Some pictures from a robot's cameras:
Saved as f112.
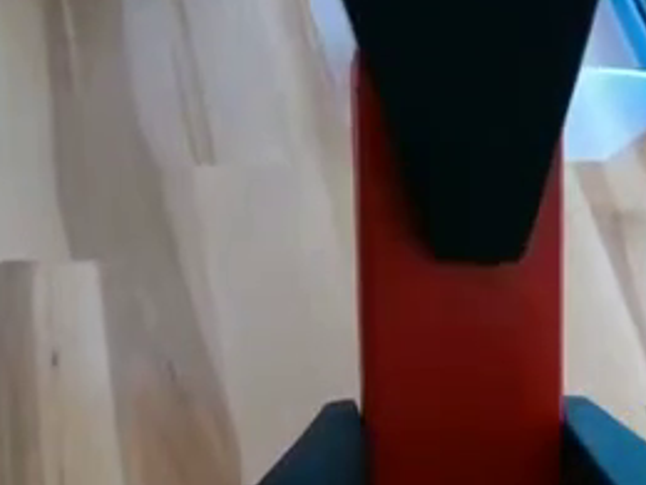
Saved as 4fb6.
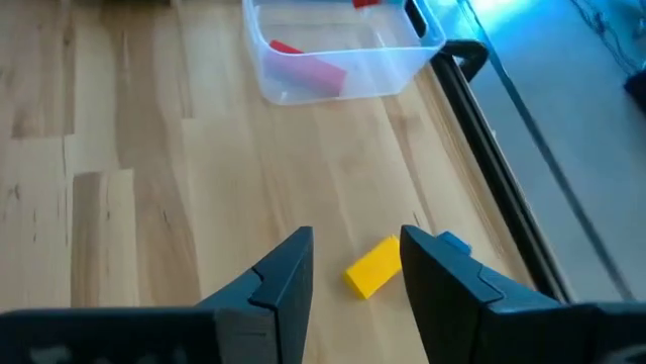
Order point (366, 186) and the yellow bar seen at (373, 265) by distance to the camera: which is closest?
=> The yellow bar seen at (373, 265).
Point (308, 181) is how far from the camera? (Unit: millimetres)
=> 326 millimeters.
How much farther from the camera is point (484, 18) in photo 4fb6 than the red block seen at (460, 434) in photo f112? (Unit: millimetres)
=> 2032 millimeters.
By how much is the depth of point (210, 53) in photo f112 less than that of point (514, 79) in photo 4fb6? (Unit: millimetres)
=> 1522 millimeters.
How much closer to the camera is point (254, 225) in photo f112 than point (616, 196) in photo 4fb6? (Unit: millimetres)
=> 1367 millimeters.
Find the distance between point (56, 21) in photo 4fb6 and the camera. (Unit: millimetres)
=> 328 millimeters.
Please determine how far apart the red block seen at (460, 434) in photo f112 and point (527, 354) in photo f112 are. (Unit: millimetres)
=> 12 millimeters.
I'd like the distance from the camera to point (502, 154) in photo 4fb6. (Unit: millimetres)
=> 387 millimeters.
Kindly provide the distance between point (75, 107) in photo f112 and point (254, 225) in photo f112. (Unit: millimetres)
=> 92 millimeters.
